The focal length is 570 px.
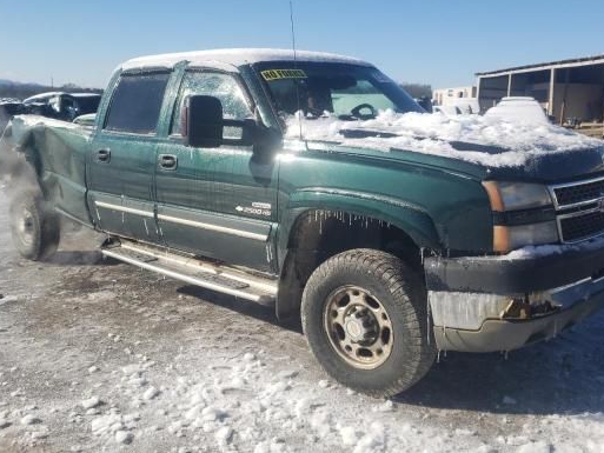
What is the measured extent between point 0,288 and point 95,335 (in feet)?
5.29

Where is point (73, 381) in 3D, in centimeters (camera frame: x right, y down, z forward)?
(-136, 92, 344)

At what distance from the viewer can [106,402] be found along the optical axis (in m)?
3.18

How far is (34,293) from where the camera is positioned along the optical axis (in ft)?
16.6

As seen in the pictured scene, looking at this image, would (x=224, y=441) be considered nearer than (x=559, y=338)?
Yes

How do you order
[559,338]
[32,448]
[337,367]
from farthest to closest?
1. [559,338]
2. [337,367]
3. [32,448]

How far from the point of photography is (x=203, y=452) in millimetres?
2721

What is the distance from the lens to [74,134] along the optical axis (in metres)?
5.08

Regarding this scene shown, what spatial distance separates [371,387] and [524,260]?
1109 mm

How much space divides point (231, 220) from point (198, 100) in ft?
2.72

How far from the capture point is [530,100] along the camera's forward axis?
12.0m

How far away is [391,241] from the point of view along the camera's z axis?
3331 mm

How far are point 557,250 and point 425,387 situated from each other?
1.14 metres

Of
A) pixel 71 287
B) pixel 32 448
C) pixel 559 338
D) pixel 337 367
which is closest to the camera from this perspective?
pixel 32 448

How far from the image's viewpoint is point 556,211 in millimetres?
2778

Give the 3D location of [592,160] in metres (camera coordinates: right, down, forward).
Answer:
(1.58, -0.36, 3.10)

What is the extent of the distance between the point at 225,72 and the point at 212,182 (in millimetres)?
783

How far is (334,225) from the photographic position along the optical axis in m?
3.39

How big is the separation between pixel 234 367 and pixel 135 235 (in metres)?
1.59

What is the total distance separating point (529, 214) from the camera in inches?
107

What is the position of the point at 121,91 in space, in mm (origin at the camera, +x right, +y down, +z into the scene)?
(-1486, -1118, 4735)

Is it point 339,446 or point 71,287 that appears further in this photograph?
point 71,287

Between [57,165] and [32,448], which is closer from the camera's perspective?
[32,448]
